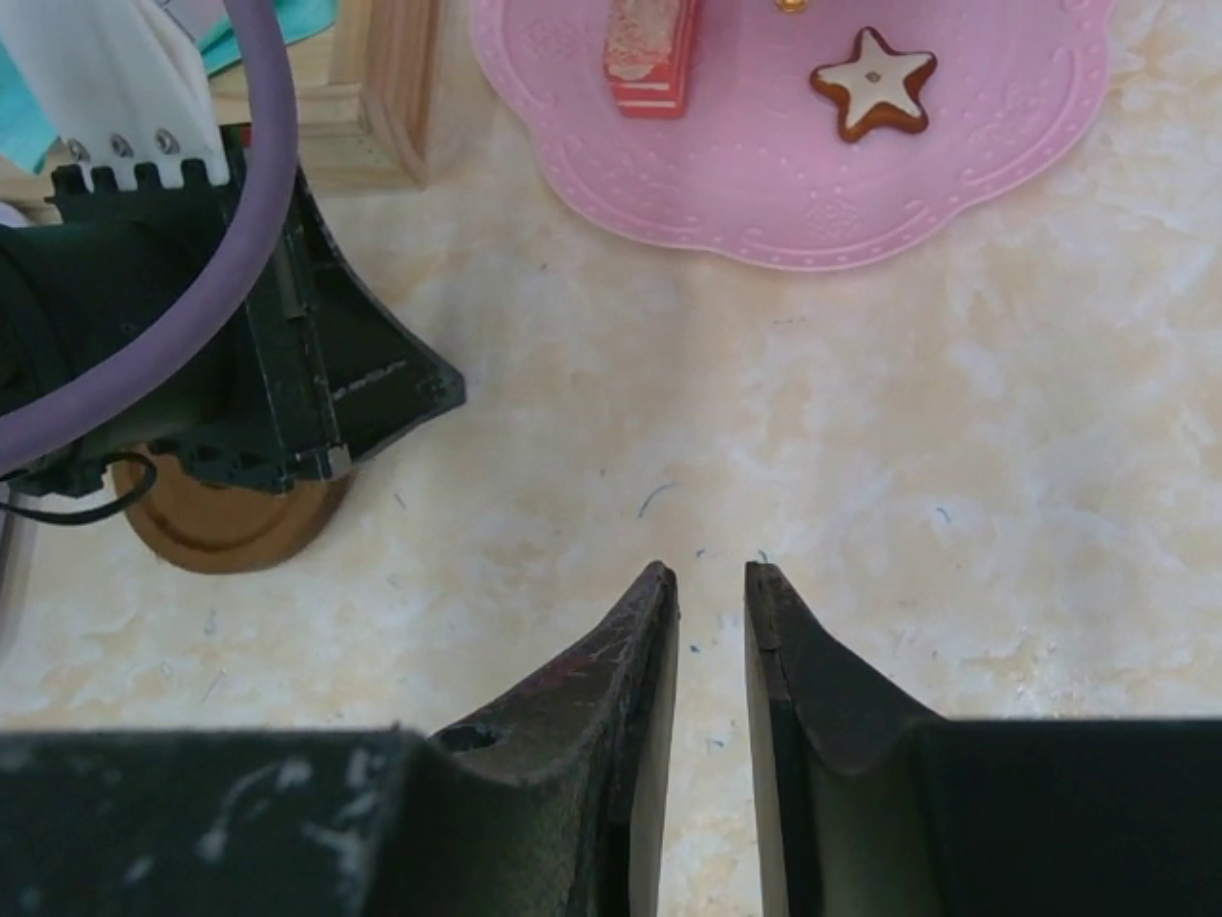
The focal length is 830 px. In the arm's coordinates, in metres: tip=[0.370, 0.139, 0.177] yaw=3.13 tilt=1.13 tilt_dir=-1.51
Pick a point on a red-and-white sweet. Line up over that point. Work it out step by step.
Red-and-white sweet: at (659, 56)
Going straight down, the gripper lands at: (780, 629)
Gap right in the picture ≈ -0.039 m
Gap up in the picture ≈ 0.208 m
Picture right, in the arm's axes = (cos(yaw), sin(yaw)) = (cos(3.13), sin(3.13)) = (-1.000, 0.012)
Picture up, in the arm's axes = (-sin(yaw), cos(yaw)) = (-0.012, -1.000)
Move = gap right × picture right + gap up × picture up = -0.039 × (-1.000, 0.012) + 0.208 × (-0.012, -1.000) = (0.037, -0.208) m
New position = tip + move = (0.370, 0.139) + (0.037, -0.208) = (0.407, -0.069) m
Length of the move = √(0.037² + (-0.208)²) = 0.211 m
Lined up to begin with (within 0.02 m)? 0.211 ≥ 0.02, so no
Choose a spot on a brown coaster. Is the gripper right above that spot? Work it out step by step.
Brown coaster: at (220, 530)
Going straight down, the gripper lands at: (780, 629)
Gap right in the picture ≈ -0.221 m
Gap up in the picture ≈ 0.037 m
Picture right, in the arm's axes = (cos(yaw), sin(yaw)) = (cos(3.13), sin(3.13)) = (-1.000, 0.012)
Picture up, in the arm's axes = (-sin(yaw), cos(yaw)) = (-0.012, -1.000)
Move = gap right × picture right + gap up × picture up = -0.221 × (-1.000, 0.012) + 0.037 × (-0.012, -1.000) = (0.221, -0.040) m
New position = tip + move = (0.370, 0.139) + (0.221, -0.040) = (0.591, 0.099) m
Length of the move = √(0.221² + (-0.040)²) = 0.225 m
Lined up (within 0.02 m)? 0.225 ≥ 0.02, so no
